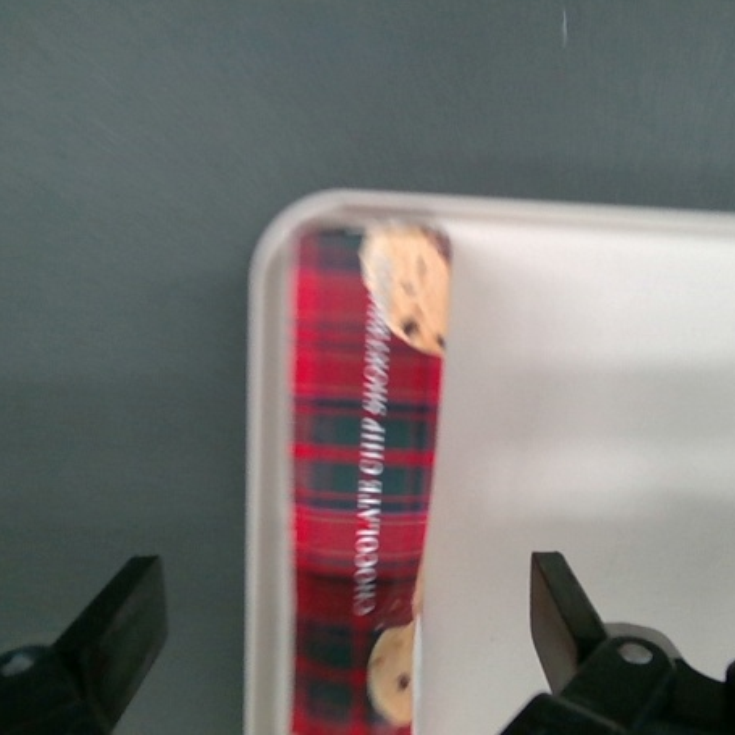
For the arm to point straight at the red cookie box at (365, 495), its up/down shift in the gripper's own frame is 0.6 cm up.
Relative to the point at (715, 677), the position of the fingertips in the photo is higher.
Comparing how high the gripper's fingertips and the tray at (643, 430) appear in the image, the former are lower.
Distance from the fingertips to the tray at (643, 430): 12.8 cm.
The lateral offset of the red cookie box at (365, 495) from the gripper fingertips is 0.5 cm to the right.
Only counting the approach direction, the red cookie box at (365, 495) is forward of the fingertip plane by 2.6 cm.
